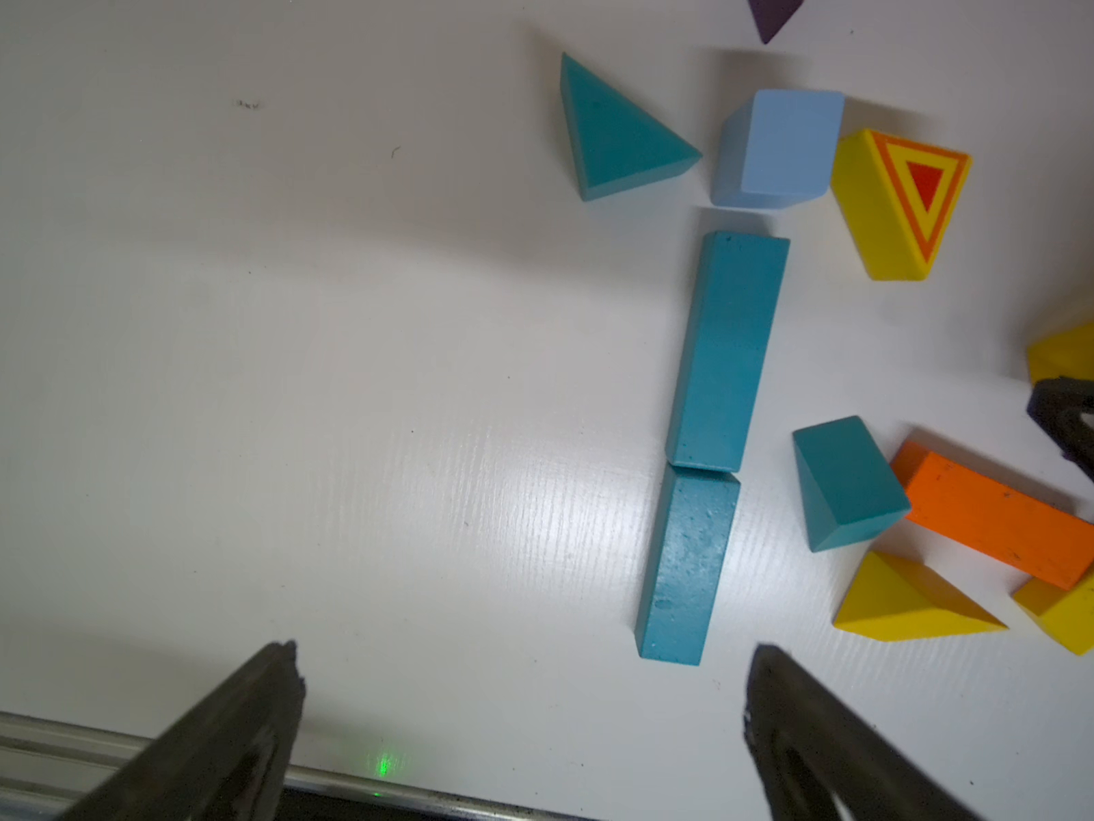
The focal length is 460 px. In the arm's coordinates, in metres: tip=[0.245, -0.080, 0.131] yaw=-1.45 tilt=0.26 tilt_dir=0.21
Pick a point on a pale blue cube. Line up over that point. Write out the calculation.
Pale blue cube: at (782, 144)
Spot straight below the gripper: (529, 466)
Offset right in the image ≈ 0.085 m
Offset up in the image ≈ 0.119 m
Image right, in the arm's axes = (cos(yaw), sin(yaw)) = (cos(-1.45), sin(-1.45)) = (0.121, -0.993)
Image up, in the arm's axes = (-sin(yaw), cos(yaw)) = (0.993, 0.121)
Move = offset right · image right + offset up · image up = 0.085 · (0.121, -0.993) + 0.119 · (0.993, 0.121) = (0.128, -0.070) m
New position = tip + move = (0.245, -0.080) + (0.128, -0.070) = (0.373, -0.150) m
Distance to move = √(0.128² + (-0.070)²) = 0.146 m
Lined up before the move (within 0.02 m)? 0.146 ≥ 0.02, so no
